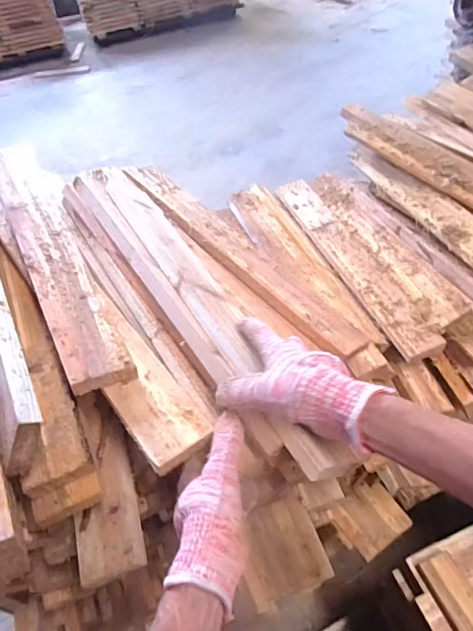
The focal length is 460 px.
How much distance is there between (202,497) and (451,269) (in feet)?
1.967

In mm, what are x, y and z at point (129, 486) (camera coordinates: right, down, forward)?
(-110, 177, 476)

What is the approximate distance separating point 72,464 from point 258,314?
272 millimetres

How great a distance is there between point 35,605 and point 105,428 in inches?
12.92

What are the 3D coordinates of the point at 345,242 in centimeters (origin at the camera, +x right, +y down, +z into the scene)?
(20.4, -13.5, 85.3)

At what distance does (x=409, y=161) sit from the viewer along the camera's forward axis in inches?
33.91

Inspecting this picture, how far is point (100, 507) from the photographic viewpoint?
1.529 ft

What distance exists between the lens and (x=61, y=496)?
432 mm

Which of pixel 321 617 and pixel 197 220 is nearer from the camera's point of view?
pixel 197 220

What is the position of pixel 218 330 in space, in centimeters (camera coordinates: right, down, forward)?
(-1.8, 1.6, 47.5)

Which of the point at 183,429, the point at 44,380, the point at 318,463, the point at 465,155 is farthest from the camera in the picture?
the point at 465,155

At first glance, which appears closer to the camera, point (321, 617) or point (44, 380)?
point (44, 380)

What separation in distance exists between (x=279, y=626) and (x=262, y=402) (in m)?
1.070

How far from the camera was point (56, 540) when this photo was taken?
1.639 ft

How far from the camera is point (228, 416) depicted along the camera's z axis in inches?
16.74

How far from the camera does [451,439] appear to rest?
1.034 ft

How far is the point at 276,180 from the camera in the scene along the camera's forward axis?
2339 mm

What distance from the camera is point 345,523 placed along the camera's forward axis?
778 mm

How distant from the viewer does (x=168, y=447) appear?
1.356 ft

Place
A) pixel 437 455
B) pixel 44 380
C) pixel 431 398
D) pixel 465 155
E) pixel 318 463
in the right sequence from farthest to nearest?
pixel 465 155, pixel 431 398, pixel 44 380, pixel 318 463, pixel 437 455

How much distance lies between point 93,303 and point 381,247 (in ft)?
1.756

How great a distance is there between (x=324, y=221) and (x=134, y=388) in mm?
591

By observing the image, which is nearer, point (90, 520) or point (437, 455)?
point (437, 455)
